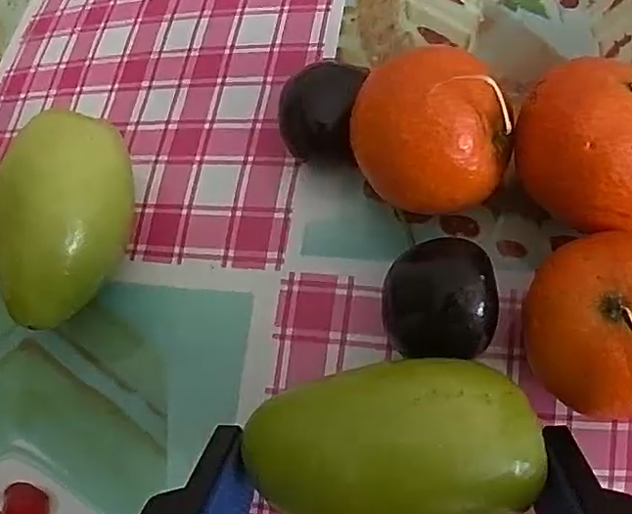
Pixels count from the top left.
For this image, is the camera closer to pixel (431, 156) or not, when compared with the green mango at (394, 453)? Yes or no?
No
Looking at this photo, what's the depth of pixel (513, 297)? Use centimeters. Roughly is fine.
13 cm
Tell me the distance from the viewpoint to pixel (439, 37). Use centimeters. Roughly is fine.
16 cm
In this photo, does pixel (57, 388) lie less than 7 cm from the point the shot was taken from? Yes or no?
No
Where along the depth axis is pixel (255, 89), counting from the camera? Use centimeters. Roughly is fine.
16 cm
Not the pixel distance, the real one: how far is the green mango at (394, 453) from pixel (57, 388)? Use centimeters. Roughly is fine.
10 cm
